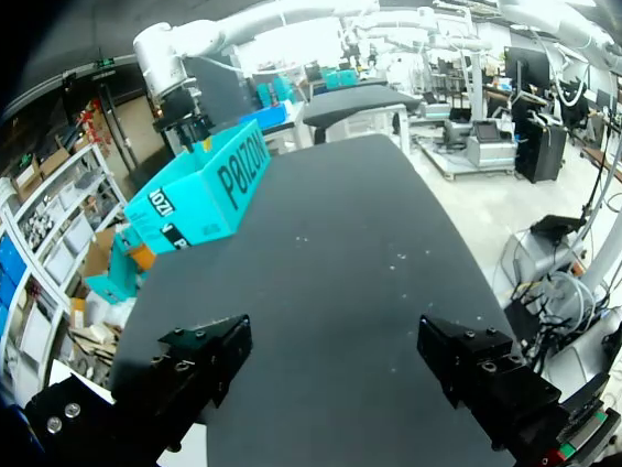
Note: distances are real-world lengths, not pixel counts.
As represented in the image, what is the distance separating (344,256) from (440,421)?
0.865 ft

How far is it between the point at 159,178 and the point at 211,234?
0.307 metres

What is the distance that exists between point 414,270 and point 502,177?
1.973 m

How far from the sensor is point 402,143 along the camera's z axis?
132.9cm

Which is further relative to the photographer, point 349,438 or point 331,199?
point 331,199

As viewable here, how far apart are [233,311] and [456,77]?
3945mm

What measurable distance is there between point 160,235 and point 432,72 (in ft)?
13.057

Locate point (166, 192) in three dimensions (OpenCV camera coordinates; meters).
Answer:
(-0.297, -0.085, 0.406)

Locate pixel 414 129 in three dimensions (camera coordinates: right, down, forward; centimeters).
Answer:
(129.4, -135.0, 256.1)

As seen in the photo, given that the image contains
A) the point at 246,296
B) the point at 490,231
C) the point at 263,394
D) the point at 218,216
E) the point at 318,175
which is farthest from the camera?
the point at 490,231

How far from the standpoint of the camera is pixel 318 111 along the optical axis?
51.27 inches

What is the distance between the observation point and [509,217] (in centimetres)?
114.7

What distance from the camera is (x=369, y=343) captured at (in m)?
0.237

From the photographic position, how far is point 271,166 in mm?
720

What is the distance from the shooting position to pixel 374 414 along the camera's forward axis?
0.567ft

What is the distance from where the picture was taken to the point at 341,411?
7.30 inches

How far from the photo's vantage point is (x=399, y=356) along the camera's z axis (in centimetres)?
21.3

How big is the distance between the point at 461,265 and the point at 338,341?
194 millimetres

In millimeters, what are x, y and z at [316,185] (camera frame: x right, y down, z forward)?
(12, -112, 539)

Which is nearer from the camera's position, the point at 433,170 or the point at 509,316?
the point at 509,316

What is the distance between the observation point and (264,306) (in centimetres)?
31.9

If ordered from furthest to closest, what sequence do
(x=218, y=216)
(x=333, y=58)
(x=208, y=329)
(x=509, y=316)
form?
1. (x=333, y=58)
2. (x=509, y=316)
3. (x=218, y=216)
4. (x=208, y=329)

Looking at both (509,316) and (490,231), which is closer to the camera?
(509,316)
